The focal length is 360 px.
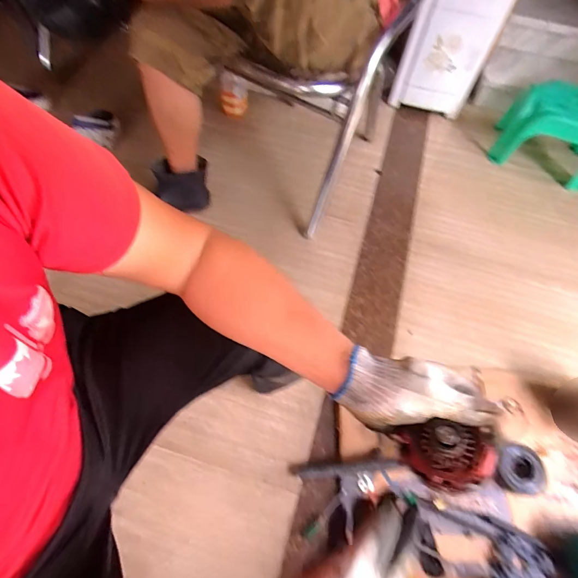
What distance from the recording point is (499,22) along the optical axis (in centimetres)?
135.9

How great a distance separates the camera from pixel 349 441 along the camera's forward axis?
32.70 inches

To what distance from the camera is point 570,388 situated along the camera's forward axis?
829 mm

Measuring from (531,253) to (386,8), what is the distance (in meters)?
0.896

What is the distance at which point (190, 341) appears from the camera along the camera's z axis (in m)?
0.503

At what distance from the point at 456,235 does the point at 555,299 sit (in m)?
0.361

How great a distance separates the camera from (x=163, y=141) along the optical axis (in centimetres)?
98.6

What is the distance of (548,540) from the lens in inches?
30.52

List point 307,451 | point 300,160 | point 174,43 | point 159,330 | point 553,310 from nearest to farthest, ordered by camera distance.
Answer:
point 159,330 → point 174,43 → point 307,451 → point 553,310 → point 300,160

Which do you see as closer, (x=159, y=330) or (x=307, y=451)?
(x=159, y=330)

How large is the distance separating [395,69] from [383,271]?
1.168 m

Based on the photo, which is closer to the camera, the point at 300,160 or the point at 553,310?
the point at 553,310

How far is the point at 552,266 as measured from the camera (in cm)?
121.7

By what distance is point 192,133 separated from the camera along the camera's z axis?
3.102ft

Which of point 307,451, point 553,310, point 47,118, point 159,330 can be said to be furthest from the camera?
point 553,310

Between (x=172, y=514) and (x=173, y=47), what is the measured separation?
961 millimetres

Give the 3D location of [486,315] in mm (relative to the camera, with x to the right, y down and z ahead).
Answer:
(587, 79, 1066)

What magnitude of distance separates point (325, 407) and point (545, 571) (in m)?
0.532

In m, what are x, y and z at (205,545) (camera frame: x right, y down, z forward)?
(-0.169, 0.519, 0.726)

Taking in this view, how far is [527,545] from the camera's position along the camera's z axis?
2.415ft

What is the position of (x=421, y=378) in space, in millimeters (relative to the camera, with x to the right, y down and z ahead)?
(119, 80, 321)

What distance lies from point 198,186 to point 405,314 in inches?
27.80

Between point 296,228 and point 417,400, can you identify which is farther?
point 296,228
